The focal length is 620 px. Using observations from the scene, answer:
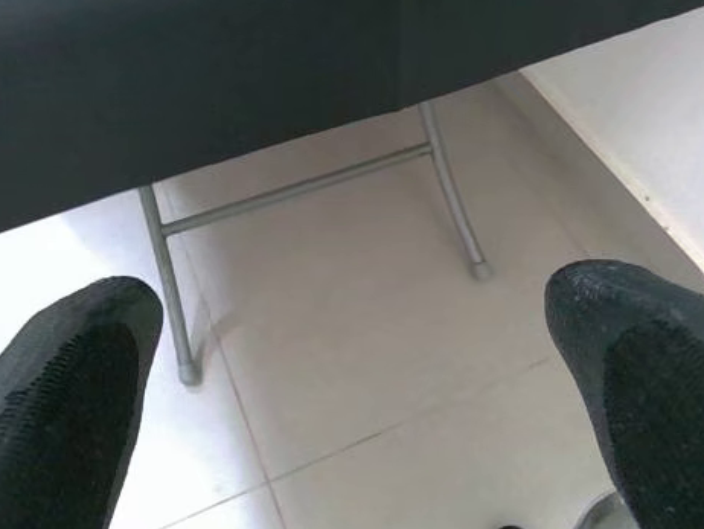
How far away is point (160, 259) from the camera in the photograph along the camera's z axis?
927mm

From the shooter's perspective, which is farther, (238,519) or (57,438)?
(238,519)

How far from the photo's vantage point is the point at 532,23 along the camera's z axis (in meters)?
0.36

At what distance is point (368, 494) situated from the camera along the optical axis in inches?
33.83

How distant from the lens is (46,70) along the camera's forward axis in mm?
269

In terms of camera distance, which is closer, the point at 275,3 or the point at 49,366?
the point at 49,366

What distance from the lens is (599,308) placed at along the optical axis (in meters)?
0.09

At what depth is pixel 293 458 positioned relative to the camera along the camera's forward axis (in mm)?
883

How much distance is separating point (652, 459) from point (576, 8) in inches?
13.55

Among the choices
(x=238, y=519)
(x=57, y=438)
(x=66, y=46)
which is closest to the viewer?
(x=57, y=438)

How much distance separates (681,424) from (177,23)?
26.2 cm

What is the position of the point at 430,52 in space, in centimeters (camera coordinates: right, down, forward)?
(4.5, -12.2, 35.3)

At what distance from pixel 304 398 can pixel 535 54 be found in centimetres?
65.8

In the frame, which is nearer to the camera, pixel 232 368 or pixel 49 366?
pixel 49 366

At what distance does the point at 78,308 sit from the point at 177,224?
0.88 meters

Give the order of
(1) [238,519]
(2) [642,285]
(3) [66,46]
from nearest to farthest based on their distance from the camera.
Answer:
1. (2) [642,285]
2. (3) [66,46]
3. (1) [238,519]

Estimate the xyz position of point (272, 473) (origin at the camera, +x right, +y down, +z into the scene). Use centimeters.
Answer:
(-11.2, 28.9, 87.4)

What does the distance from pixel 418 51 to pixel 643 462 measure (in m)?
0.31

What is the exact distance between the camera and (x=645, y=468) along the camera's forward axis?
0.08m

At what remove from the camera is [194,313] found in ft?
3.27

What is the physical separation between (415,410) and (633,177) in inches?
18.96

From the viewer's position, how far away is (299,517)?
84.7 cm

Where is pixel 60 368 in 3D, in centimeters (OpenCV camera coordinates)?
(-3.4, 1.2, 7.1)
